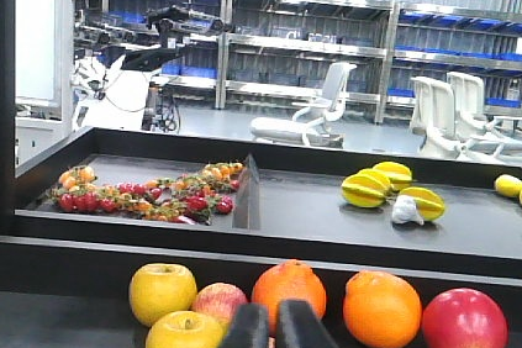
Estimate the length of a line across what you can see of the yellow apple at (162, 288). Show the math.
Physical span ≈ 7.7 cm
Edge pixels: (130, 303), (191, 275)
Apparent span = sqrt((191 - 130)^2 + (303 - 275)^2) = 67 px
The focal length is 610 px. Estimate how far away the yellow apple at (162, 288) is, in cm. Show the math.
Depth = focal length * physical span / apparent span = 610 * 7.7 / 67 = 70.1 cm
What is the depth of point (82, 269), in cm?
77.7
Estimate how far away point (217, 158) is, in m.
1.52
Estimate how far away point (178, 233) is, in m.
0.87
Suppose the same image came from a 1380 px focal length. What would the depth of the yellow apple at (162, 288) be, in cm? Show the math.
Depth = focal length * physical span / apparent span = 1380 * 7.7 / 67 = 158.6 cm
